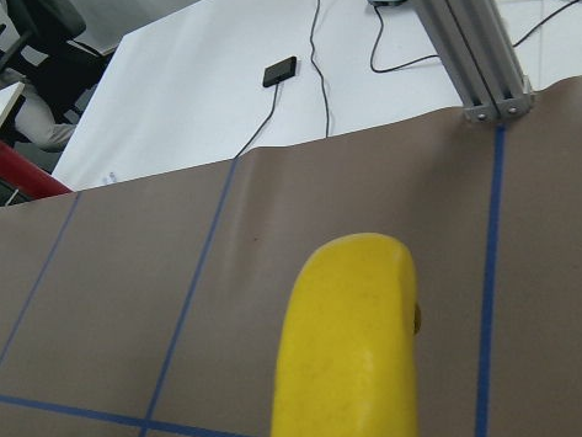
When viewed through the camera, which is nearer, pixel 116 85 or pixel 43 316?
pixel 43 316

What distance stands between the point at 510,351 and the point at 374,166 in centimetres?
34.4

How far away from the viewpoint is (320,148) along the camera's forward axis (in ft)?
2.909

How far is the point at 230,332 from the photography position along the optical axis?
0.745 metres

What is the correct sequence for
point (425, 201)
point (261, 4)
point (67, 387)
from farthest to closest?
point (261, 4) > point (67, 387) > point (425, 201)

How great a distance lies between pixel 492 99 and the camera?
25.67 inches

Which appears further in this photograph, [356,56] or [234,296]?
[356,56]

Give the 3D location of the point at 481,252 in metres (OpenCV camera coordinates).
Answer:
(0.201, 0.036, 0.595)

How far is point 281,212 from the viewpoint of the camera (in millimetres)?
845

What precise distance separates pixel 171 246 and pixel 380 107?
43.0 cm

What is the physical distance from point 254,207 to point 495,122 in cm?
37.5

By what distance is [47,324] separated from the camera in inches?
40.70

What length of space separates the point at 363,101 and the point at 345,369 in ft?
3.053

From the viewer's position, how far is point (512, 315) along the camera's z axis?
531 millimetres

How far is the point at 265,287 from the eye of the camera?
0.760 metres

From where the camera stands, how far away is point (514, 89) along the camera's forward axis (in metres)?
0.633

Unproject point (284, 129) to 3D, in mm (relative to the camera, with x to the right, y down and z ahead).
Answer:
(-12, -171, 1105)

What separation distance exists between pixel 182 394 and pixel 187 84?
3.162ft

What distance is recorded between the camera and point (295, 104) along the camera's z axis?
113.8cm

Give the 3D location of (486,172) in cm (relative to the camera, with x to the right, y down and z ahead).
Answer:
(22.6, -5.2, 65.6)

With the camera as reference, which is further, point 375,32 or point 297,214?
point 375,32

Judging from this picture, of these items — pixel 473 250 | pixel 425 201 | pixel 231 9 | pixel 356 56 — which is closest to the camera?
pixel 473 250

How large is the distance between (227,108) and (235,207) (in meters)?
0.445
